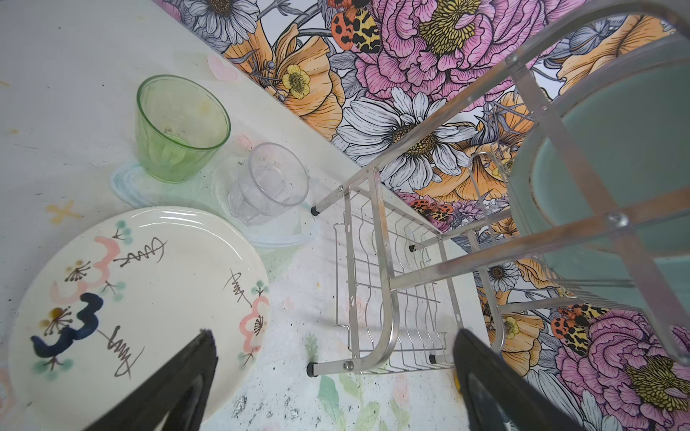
closest between the cream plate near (142, 298) and the spot at pixel (599, 252) - the spot at pixel (599, 252)
closest between the spot at pixel (221, 370) and the spot at pixel (312, 367) - the spot at pixel (221, 370)
closest between the spot at pixel (87, 328) and the spot at pixel (621, 28) - the spot at pixel (87, 328)
closest between the spot at pixel (84, 89) and the spot at pixel (360, 301) - the spot at pixel (84, 89)
